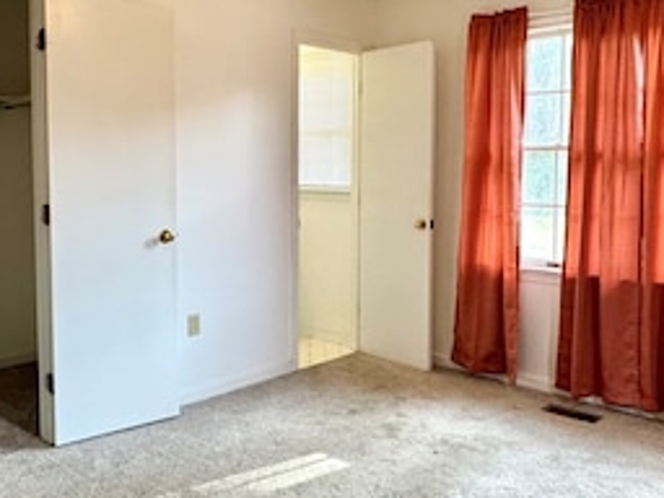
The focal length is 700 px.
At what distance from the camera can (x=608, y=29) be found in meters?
3.59

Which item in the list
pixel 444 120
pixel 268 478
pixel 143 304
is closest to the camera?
pixel 268 478

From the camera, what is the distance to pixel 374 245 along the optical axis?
4751 mm

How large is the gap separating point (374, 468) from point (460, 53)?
2.59m

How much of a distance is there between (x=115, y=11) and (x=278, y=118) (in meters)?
1.24

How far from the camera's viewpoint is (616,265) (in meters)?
3.67

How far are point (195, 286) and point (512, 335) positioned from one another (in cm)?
186

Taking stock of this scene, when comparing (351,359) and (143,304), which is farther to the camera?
(351,359)

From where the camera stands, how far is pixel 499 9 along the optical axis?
13.5ft

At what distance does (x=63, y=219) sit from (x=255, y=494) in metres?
1.51

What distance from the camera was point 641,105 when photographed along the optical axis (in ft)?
11.6

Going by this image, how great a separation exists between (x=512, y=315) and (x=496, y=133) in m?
1.07

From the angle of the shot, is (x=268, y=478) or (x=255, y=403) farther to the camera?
(x=255, y=403)

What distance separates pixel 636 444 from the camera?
3.35 m

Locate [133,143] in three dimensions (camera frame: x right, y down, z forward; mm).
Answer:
(-980, -529, 3408)

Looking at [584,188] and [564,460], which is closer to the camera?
[564,460]

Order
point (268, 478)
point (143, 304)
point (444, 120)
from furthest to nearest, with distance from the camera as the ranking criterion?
point (444, 120)
point (143, 304)
point (268, 478)

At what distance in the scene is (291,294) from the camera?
4.45m

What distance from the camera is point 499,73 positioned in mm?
4049

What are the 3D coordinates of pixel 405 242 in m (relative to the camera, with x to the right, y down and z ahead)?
(0.48, -0.06, 4.55)

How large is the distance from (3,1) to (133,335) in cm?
250

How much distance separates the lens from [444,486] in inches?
115

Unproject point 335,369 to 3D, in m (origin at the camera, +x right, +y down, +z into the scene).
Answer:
(0.02, 0.76, 4.55)
